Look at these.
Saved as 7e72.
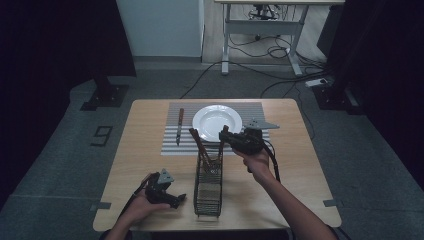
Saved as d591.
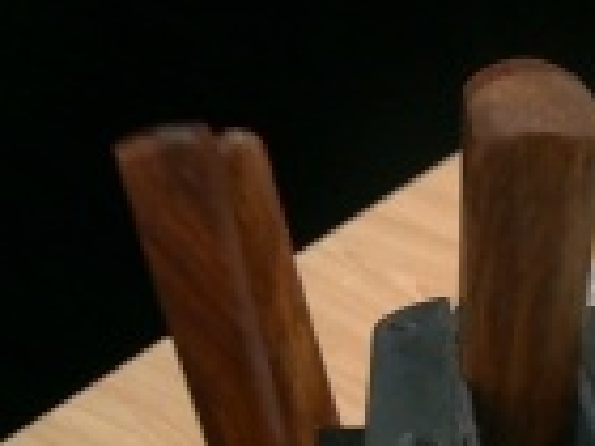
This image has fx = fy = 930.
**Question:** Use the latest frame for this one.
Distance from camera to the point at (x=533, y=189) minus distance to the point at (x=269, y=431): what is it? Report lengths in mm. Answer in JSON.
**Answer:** {"value_mm": -94}

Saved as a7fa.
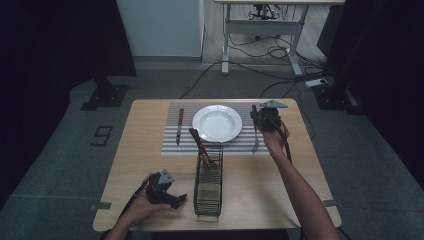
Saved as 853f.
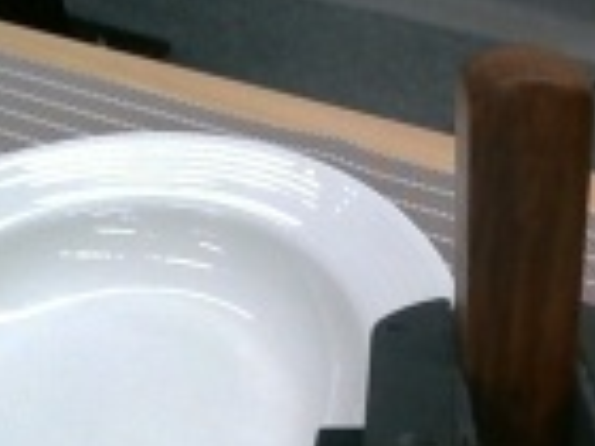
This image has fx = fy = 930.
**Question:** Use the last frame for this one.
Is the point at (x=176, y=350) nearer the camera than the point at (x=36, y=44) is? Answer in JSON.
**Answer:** {"value": true}

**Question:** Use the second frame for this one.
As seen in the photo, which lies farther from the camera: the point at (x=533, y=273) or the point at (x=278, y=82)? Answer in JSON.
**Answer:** {"value": "point at (x=278, y=82)"}

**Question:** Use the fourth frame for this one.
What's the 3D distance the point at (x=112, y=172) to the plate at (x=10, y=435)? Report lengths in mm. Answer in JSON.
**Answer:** {"value_mm": 98}

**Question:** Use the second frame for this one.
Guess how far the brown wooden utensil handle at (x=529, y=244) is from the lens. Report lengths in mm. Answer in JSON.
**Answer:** {"value_mm": 79}

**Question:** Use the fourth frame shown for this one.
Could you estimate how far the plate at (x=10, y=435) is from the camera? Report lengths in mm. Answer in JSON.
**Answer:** {"value_mm": 279}

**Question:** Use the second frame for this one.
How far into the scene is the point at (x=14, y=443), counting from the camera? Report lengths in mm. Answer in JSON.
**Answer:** {"value_mm": 509}

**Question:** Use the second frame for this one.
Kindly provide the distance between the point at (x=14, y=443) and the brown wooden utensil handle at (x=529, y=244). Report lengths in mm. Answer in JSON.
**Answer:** {"value_mm": 477}

